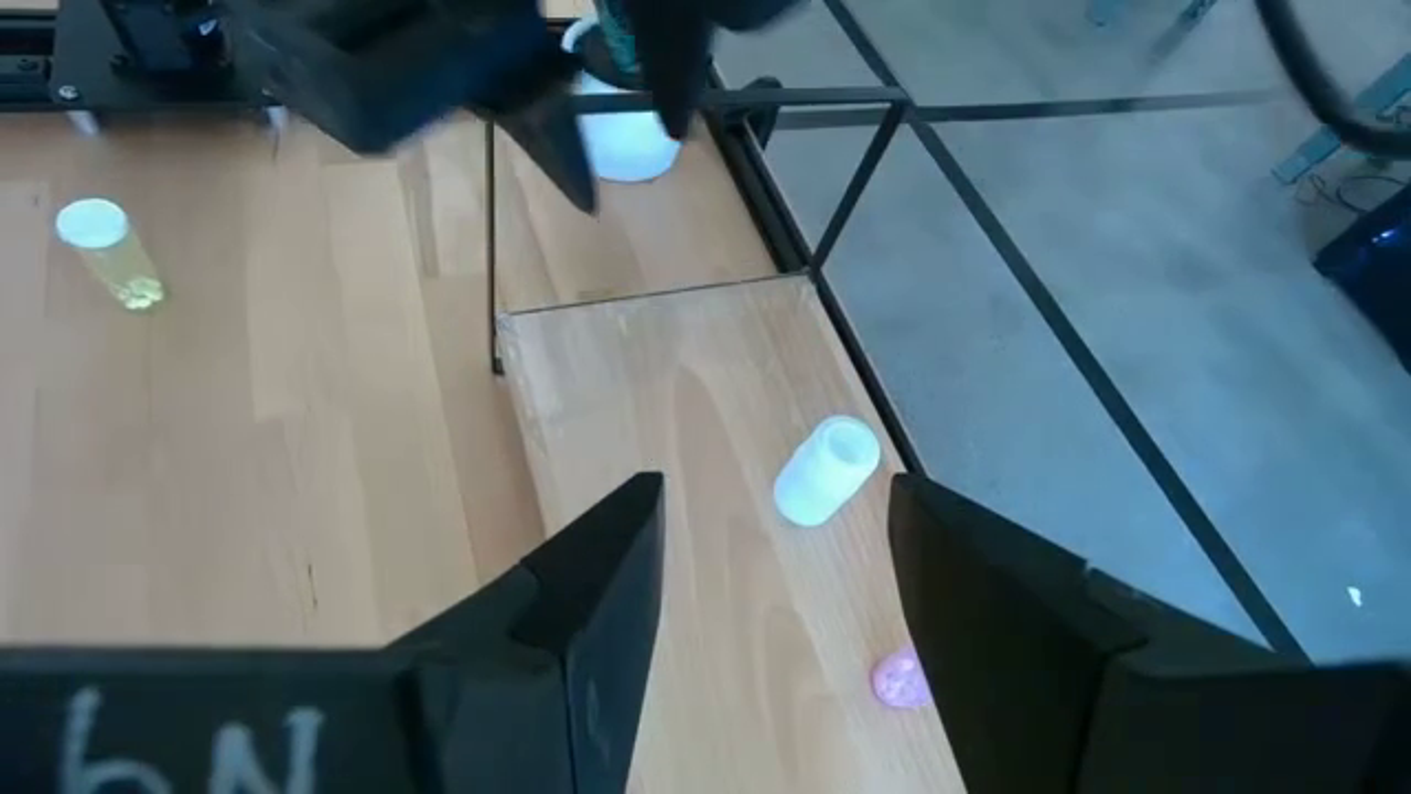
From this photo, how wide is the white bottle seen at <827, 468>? 3.4 cm
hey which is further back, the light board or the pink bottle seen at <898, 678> the light board
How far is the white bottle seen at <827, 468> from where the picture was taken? 32.6 cm
